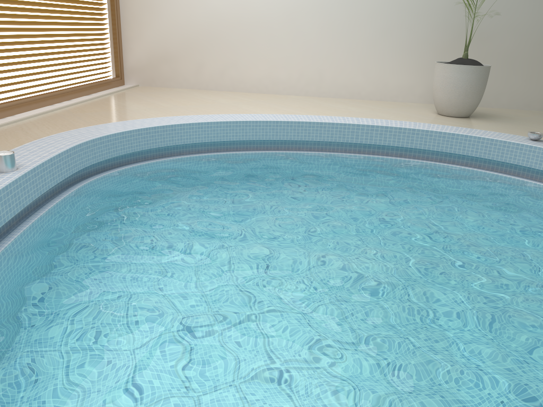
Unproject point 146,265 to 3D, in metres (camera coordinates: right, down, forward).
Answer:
(-0.68, 0.33, 2.54)

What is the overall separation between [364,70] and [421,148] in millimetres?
2563

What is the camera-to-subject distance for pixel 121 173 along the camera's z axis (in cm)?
404

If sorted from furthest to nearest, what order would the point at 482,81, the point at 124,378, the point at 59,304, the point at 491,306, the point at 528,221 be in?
the point at 482,81, the point at 528,221, the point at 491,306, the point at 59,304, the point at 124,378

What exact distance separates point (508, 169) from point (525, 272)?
219cm

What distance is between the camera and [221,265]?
258cm

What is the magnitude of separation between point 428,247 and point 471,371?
114 centimetres

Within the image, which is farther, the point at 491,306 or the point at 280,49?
the point at 280,49

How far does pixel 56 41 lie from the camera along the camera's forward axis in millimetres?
5926

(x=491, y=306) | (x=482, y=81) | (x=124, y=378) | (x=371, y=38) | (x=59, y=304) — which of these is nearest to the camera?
(x=124, y=378)

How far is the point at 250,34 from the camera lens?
22.8 feet

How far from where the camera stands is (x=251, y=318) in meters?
2.12

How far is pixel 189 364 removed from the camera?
1818mm

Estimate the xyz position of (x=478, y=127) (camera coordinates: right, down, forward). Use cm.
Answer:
(237, -87, 539)

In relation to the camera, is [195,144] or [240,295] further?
[195,144]

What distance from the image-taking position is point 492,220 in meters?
3.38

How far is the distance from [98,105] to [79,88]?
702 millimetres

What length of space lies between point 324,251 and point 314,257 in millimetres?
103

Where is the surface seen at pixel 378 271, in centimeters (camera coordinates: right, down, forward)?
(59, 38, 259)

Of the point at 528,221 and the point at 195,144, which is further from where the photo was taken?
the point at 195,144

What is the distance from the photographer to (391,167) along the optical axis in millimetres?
4597

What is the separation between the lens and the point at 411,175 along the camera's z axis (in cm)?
437

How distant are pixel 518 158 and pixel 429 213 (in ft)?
5.02
